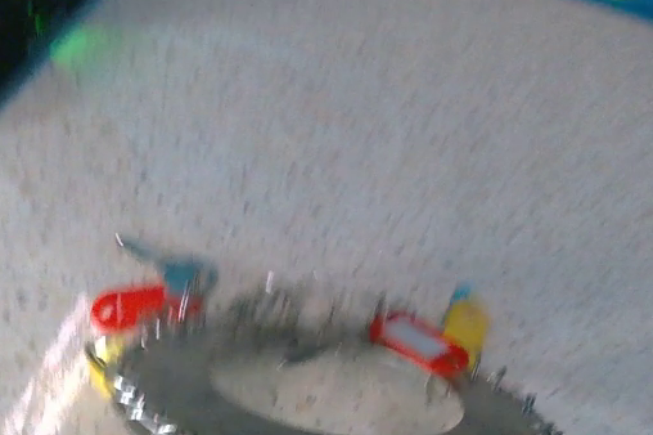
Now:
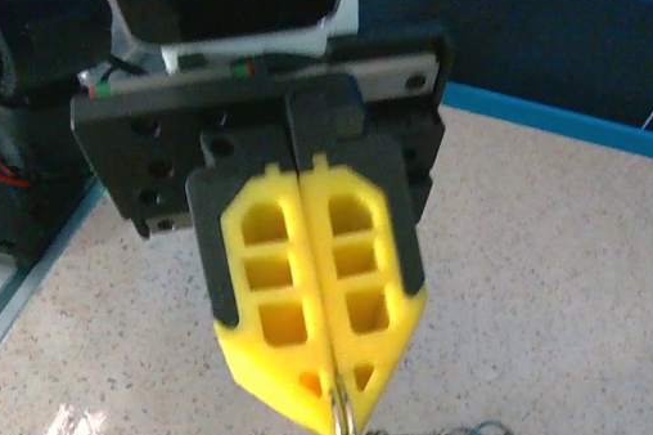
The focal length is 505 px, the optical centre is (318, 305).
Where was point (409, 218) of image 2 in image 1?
moved
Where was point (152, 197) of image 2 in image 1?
moved
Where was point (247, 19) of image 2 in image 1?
moved
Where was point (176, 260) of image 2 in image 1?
[130, 150]
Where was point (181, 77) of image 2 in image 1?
moved
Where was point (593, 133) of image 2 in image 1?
out of view
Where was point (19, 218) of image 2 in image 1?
out of view
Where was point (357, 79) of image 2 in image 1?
out of view
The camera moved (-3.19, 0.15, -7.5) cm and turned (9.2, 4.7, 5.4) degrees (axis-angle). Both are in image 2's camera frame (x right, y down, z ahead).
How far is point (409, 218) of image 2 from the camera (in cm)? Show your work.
In image 1: it moved, so can't triangulate
Depth ≈ 12.1 cm
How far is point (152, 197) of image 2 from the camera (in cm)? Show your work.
In image 1: it moved, so can't triangulate
Depth ≈ 14.5 cm
